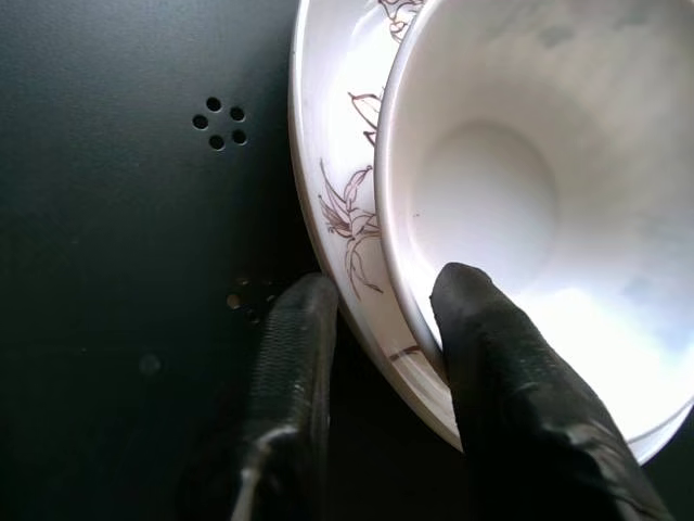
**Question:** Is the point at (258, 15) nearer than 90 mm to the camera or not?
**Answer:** No

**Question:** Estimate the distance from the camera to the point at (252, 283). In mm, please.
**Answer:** 125

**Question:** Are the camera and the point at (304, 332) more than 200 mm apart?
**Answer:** No

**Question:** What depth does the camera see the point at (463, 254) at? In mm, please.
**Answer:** 143

